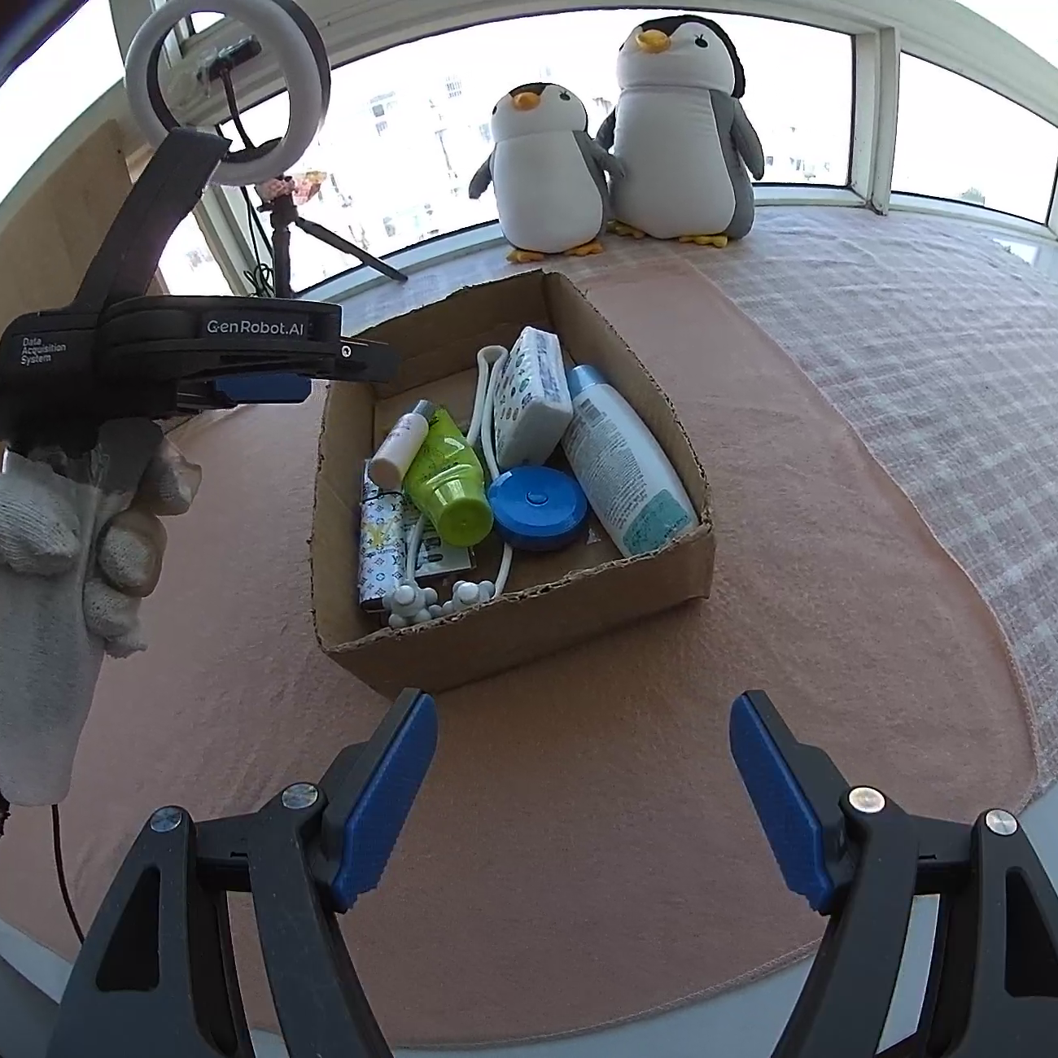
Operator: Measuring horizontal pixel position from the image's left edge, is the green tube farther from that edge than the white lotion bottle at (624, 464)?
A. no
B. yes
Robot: A
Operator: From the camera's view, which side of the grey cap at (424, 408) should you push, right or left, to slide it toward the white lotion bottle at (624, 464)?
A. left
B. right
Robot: A
